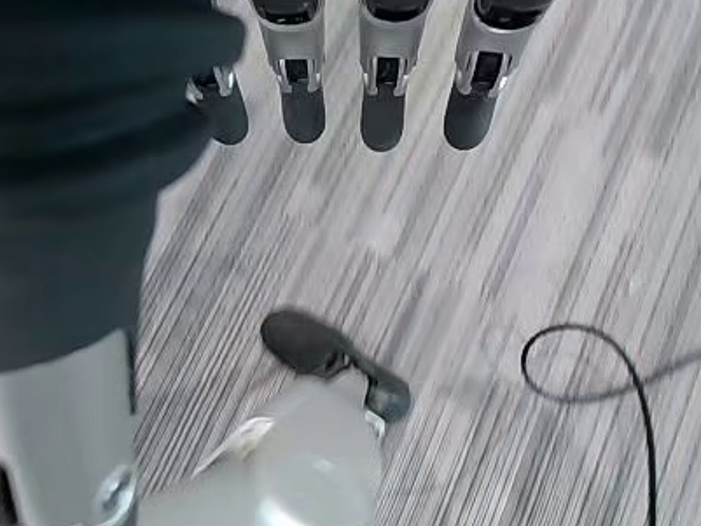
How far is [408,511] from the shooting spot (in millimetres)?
596

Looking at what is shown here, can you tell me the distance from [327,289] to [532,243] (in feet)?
0.80

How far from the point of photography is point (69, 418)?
2.53 inches

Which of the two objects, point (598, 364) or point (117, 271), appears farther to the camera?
point (598, 364)

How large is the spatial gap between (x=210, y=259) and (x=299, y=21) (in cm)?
54.8

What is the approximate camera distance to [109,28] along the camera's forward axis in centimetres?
4.8

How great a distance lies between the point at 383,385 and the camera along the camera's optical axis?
1.990 ft

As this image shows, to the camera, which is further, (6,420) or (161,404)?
(161,404)

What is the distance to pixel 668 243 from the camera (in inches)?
25.10

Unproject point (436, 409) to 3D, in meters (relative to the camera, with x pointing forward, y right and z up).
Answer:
(0.615, 0.095, -0.163)

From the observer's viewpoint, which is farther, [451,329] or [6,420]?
[451,329]

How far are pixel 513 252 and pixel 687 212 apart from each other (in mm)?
203

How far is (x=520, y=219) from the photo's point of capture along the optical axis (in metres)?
0.65

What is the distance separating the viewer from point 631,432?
599mm

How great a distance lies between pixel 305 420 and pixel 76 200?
0.29 meters

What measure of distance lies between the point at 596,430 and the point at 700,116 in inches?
15.34

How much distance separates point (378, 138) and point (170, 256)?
0.52 metres

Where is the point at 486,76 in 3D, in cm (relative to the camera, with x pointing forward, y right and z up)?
(15.1, 3.7, 5.1)

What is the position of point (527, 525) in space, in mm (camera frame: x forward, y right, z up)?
(587, 186, -277)

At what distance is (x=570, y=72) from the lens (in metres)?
0.69

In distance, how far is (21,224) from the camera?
5.0 cm
